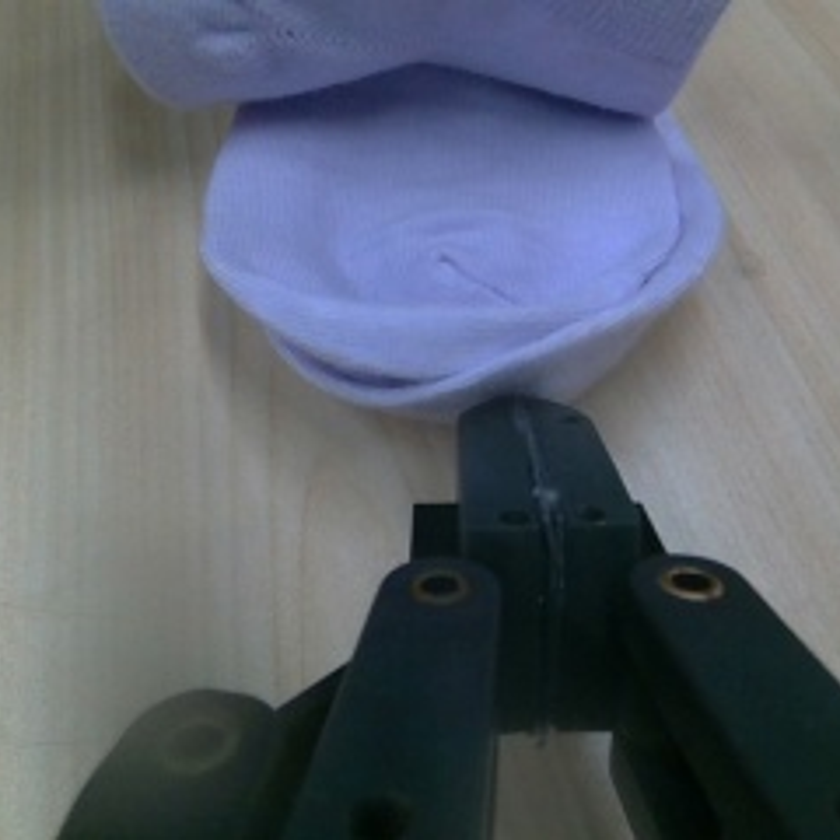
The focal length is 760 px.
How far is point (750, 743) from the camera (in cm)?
5.1
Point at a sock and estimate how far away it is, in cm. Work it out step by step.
Position in the image: (463, 264)
Edges: (208, 206), (719, 206)
Apparent span = 719 - 208 = 511 px
Physical span ≈ 7.5 cm
Distance = focal length · physical span / apparent span = 760 · 7.5 / 511 = 11.2 cm
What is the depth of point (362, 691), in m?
0.057
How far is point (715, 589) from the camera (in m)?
0.067
